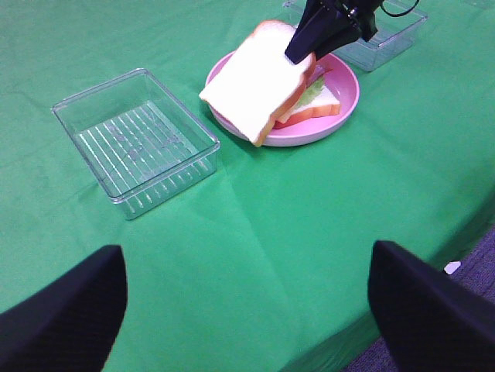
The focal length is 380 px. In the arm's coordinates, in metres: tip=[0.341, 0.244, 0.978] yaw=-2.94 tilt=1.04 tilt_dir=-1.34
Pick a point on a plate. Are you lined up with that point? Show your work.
Plate: pixel (344, 108)
Spot straight below the gripper: below the picture
Offset right in the picture ≈ 0.129 m
Offset up in the picture ≈ 0.332 m
Picture right, in the arm's axes = (cos(yaw), sin(yaw)) = (cos(-2.94), sin(-2.94)) = (-0.980, -0.200)
Picture up, in the arm's axes = (-sin(yaw), cos(yaw)) = (0.200, -0.980)
Move = offset right × picture right + offset up × picture up = 0.129 × (-0.980, -0.200) + 0.332 × (0.200, -0.980) = (-0.060, -0.351) m
Goal = tip + move = (0.341, 0.244) + (-0.060, -0.351) = (0.281, -0.107) m
Length of the move = √((-0.060)² + (-0.351)²) = 0.356 m
Lined up (within 0.02 m)? 0.356 ≥ 0.02, so no
